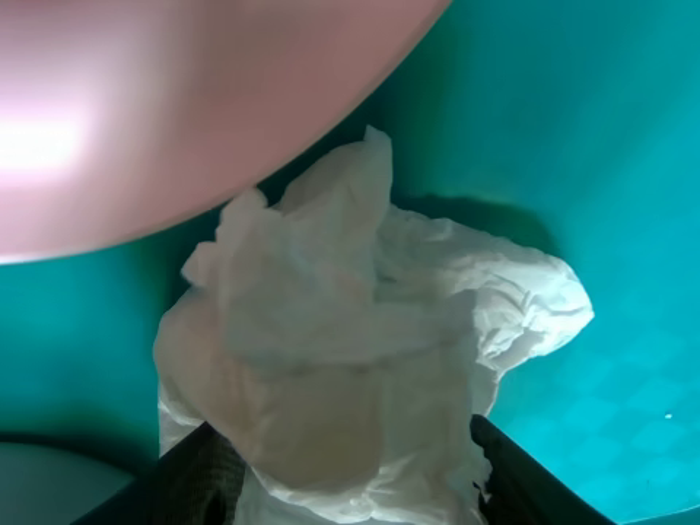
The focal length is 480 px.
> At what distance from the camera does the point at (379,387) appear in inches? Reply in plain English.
The point at (379,387) lies at roughly 2.9 inches from the camera.
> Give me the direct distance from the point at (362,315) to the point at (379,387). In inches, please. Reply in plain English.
The direct distance between the point at (362,315) and the point at (379,387) works out to 0.5 inches.
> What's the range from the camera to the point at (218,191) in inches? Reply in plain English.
The image puts the point at (218,191) at a depth of 2.7 inches.
